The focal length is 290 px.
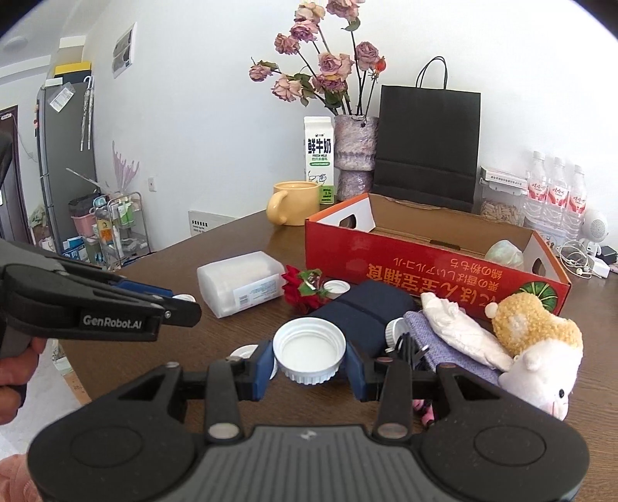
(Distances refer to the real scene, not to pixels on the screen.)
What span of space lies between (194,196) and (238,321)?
1.187 meters

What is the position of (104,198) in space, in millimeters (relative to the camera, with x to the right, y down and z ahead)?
(-1468, -577, 1612)

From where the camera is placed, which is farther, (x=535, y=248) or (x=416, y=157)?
(x=416, y=157)

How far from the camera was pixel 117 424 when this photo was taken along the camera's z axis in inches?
1.92

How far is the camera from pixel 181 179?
1.291 metres

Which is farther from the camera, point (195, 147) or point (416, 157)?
point (195, 147)

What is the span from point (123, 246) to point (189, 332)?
1761 millimetres

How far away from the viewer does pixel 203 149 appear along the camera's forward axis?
3.701 feet

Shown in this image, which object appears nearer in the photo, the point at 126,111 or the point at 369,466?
the point at 369,466

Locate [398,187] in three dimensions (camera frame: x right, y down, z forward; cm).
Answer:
(21.9, -22.6, 65.8)

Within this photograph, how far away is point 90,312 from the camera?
0.087m

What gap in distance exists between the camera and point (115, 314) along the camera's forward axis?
3.78 inches

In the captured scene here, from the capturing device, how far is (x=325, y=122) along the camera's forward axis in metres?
0.663

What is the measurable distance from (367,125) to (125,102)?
5.785ft

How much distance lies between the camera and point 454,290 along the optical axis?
0.287 m

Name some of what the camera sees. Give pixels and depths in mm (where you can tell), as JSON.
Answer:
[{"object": "larger ribbed white lid", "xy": [309, 350], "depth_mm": 143}, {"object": "plush toy", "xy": [537, 340]}]

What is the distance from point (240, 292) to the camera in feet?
0.934

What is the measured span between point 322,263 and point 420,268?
0.410 ft
